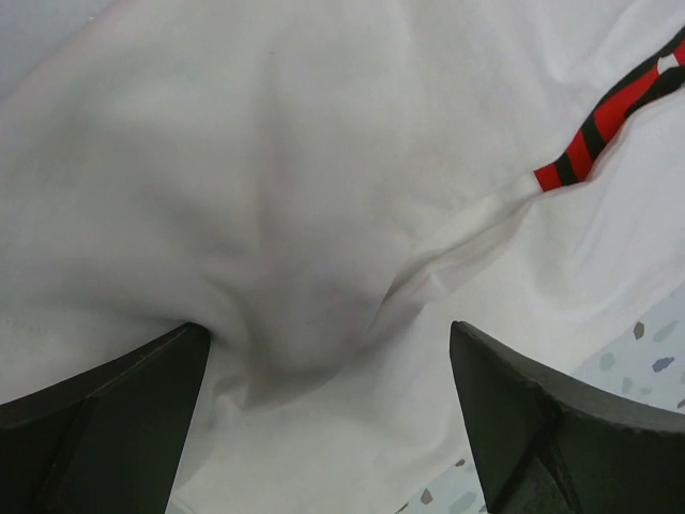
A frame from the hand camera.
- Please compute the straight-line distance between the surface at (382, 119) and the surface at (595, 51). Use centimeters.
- ~9.4 cm
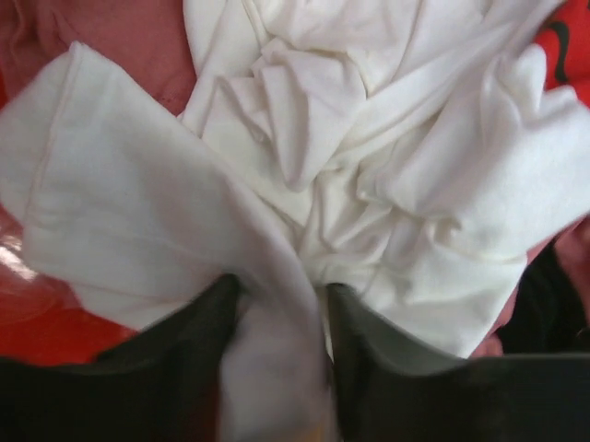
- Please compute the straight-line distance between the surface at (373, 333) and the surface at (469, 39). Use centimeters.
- ~10.6 cm
